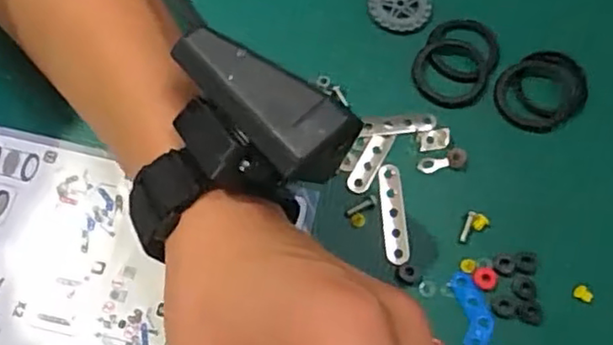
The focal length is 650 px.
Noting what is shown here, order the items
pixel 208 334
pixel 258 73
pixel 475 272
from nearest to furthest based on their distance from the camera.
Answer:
pixel 208 334 → pixel 258 73 → pixel 475 272

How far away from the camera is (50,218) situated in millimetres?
306

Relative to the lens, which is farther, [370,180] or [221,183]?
[370,180]

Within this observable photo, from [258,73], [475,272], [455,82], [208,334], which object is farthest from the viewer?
[455,82]

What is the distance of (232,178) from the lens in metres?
0.228

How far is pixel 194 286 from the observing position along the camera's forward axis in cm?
21.2

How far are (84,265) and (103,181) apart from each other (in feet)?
0.136

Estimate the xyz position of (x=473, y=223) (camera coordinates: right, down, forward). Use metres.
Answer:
(0.079, 0.024, 0.305)

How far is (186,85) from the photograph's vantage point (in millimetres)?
257

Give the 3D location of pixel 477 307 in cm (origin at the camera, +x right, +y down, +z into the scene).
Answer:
(7.7, 6.1, 29.2)

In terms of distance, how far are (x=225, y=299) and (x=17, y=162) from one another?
0.544 feet

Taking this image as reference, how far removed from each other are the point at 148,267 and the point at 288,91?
4.79 inches

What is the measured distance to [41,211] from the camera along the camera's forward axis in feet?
1.009

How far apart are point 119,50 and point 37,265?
110 millimetres

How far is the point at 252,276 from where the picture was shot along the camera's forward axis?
0.201 meters

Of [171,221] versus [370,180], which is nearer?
[171,221]

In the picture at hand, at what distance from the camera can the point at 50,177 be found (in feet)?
1.027

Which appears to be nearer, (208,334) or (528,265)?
(208,334)

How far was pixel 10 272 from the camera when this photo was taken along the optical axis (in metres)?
0.295

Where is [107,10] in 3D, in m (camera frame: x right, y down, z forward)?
(-0.083, -0.068, 0.269)

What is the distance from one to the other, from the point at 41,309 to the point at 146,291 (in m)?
0.046

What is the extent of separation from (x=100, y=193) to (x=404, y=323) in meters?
0.176

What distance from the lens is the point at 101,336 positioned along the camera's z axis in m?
0.281
